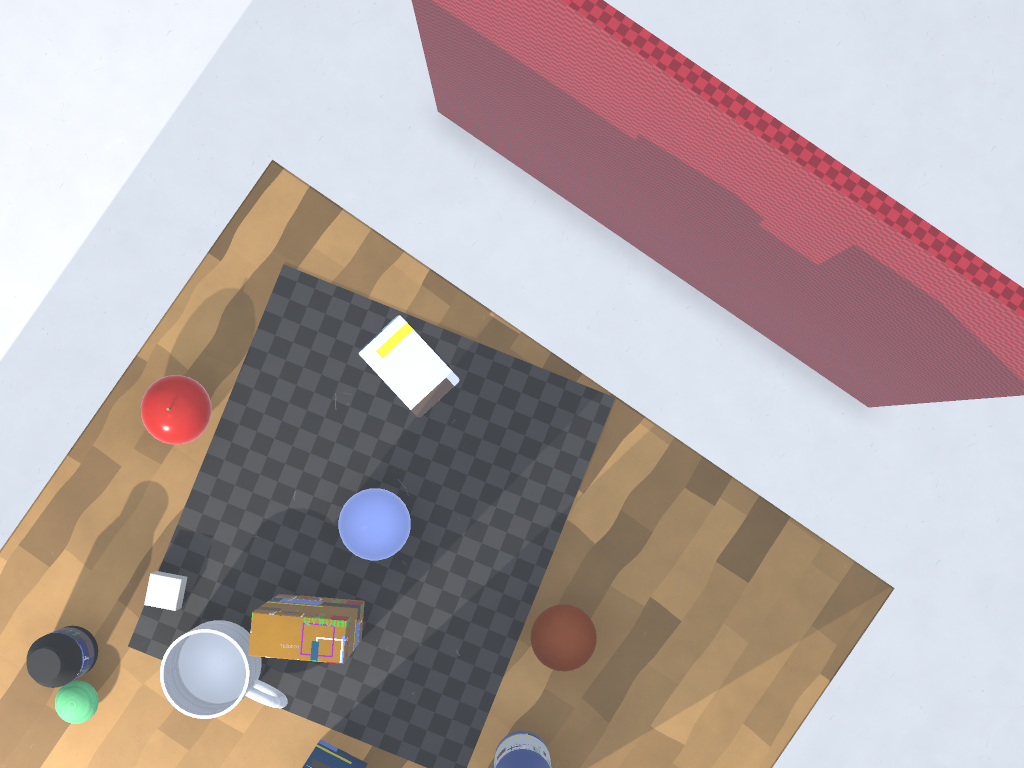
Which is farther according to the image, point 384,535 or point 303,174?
point 303,174

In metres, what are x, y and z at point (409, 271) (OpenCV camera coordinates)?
(-0.097, -0.107, 1.696)

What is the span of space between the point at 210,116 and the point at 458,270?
1.358 ft

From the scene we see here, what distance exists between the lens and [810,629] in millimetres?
1686

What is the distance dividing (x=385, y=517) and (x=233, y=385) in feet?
0.667

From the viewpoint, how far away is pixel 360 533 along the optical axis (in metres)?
1.623

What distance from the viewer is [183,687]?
167.0 centimetres

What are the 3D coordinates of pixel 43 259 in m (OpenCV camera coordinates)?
(-0.662, -0.176, 2.522)

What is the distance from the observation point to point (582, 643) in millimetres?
1629

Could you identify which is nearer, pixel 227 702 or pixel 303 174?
pixel 227 702

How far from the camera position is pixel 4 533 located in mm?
2511

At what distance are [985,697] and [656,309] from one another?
0.713 m

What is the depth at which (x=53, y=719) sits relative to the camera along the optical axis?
1684mm

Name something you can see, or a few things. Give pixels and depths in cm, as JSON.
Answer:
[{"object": "box", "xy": [306, 628], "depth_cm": 151.0}, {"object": "ball", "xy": [374, 524], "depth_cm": 162.1}]

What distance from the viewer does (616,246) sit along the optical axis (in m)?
2.521

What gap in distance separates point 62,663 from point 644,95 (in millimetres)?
725

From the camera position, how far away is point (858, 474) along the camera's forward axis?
251.2 cm
